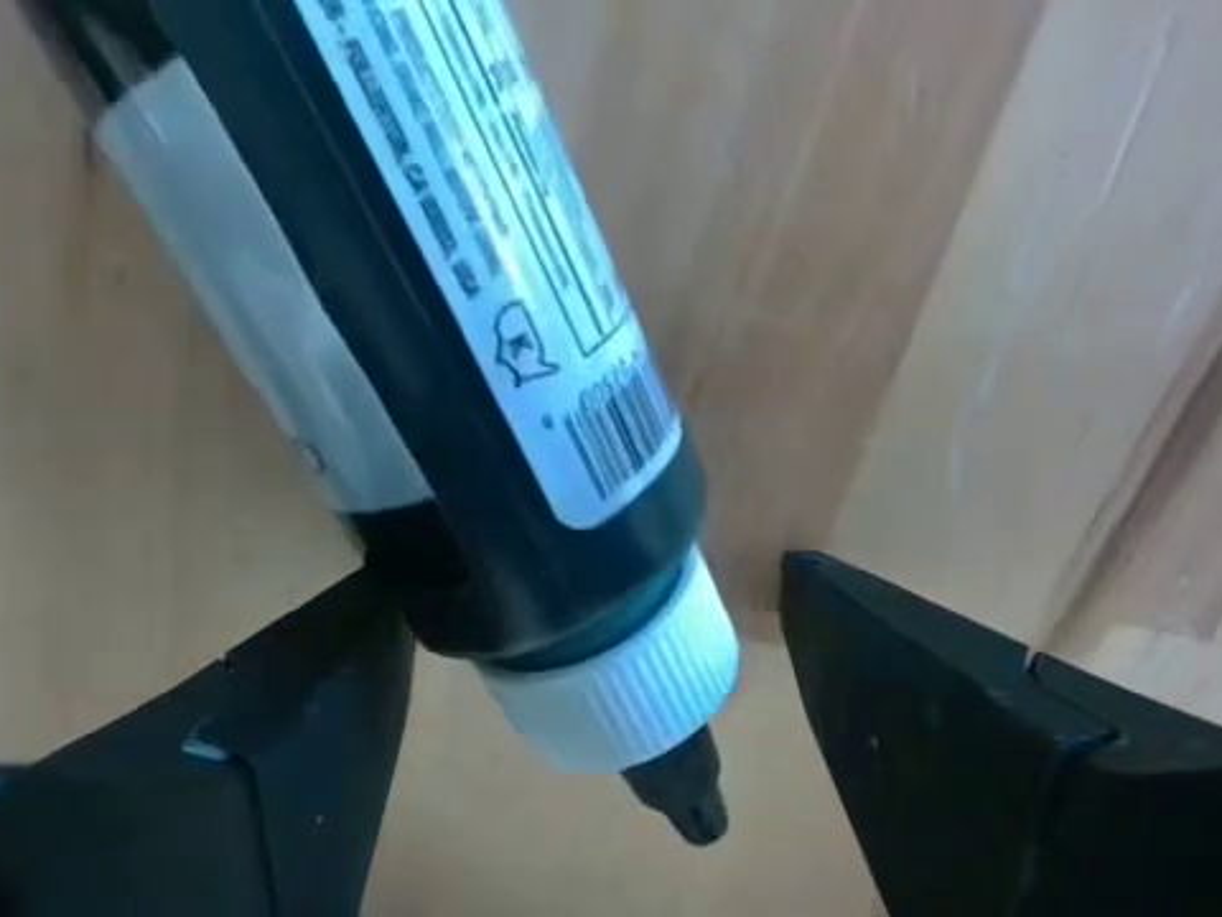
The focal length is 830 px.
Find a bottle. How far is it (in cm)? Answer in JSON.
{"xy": [327, 131], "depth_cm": 5.9}
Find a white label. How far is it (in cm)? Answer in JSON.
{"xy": [423, 54], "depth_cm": 6.0}
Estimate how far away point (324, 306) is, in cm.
6.4
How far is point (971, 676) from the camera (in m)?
0.069
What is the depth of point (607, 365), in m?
0.072
